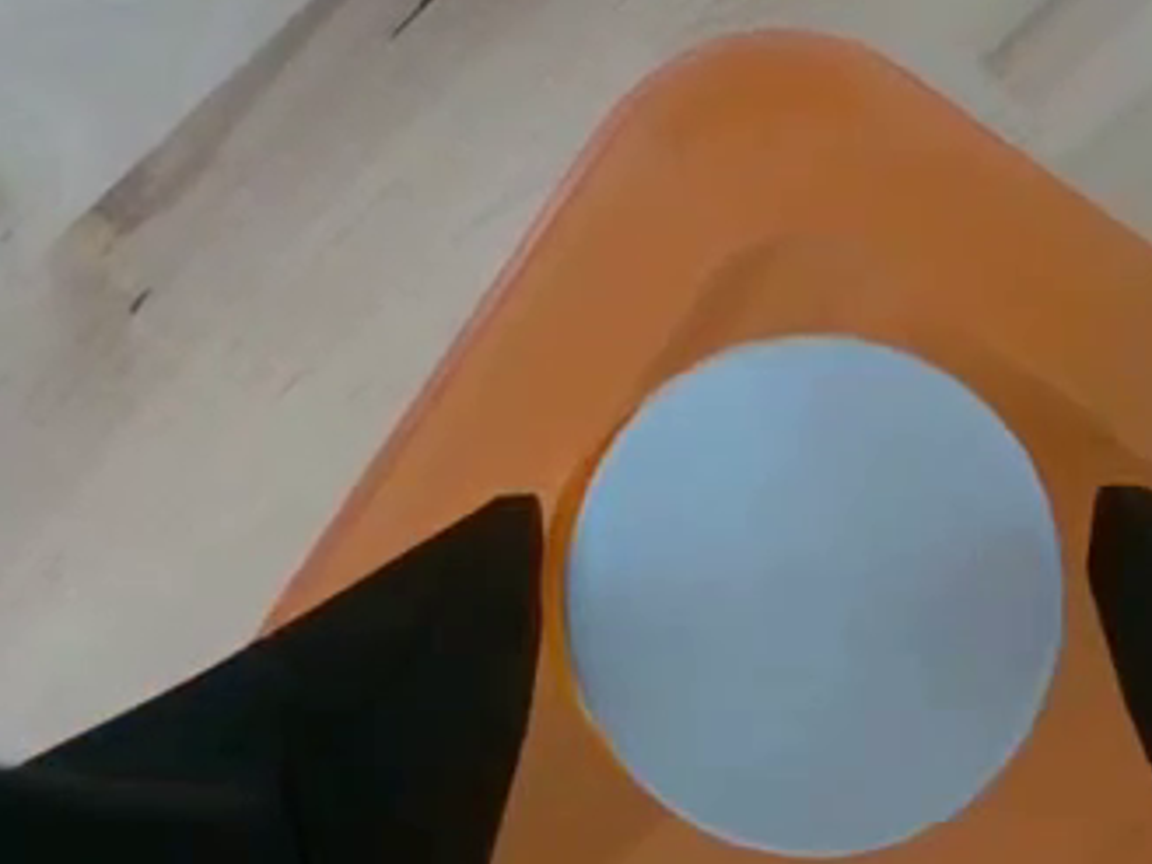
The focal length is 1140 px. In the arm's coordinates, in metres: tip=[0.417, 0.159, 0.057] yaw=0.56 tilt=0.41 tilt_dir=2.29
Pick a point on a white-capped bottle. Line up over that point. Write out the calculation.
White-capped bottle: at (810, 589)
Where the gripper would land: (812, 540)
Offset right in the image ≈ -0.001 m
Offset up in the image ≈ -0.003 m
Image right, in the arm's axes = (cos(yaw), sin(yaw)) = (cos(0.56), sin(0.56)) = (0.847, 0.531)
Image up, in the arm's axes = (-sin(yaw), cos(yaw)) = (-0.531, 0.847)
Move = offset right × image right + offset up × image up = -0.001 × (0.847, 0.531) + (-0.003) × (-0.531, 0.847) = (0.001, -0.003) m
Target = tip + move = (0.417, 0.159) + (0.001, -0.003) = (0.418, 0.156) m
Distance to move = √(0.001² + (-0.003)²) = 0.003 m
Lined up before moving (within 0.02 m)? 0.003 < 0.02, so yes
